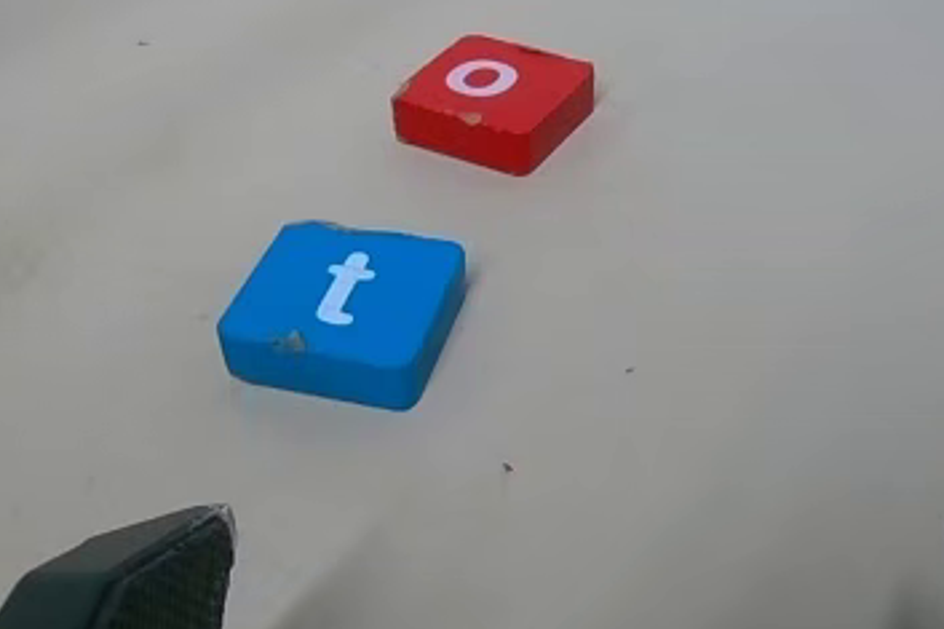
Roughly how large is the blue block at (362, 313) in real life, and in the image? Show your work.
Real span: about 3.1 cm
Opposite edges: (243, 291), (447, 330)
Span in pixels = sqrt((447 - 243)^2 + (330 - 291)^2) = 208 px
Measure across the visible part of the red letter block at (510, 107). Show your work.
Real span: about 3.3 cm
Opposite edges: (410, 81), (575, 125)
Span in pixels = sqrt((575 - 410)^2 + (125 - 81)^2) = 171 px
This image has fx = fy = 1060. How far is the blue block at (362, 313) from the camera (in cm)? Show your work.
Distance = focal length * real span / span in pixels = 1060 * 3.1 / 208 = 15.8 cm
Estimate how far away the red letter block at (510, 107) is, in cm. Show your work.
Distance = focal length * real span / span in pixels = 1060 * 3.3 / 171 = 20.5 cm
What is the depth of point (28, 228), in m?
0.18
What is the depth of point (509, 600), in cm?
12.7
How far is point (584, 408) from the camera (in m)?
0.15
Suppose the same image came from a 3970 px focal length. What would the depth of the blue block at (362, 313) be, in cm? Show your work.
Distance = focal length * real span / span in pixels = 3970 * 3.1 / 208 = 59.2 cm
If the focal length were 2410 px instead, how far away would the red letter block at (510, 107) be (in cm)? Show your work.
Distance = focal length * real span / span in pixels = 2410 * 3.3 / 171 = 46.5 cm
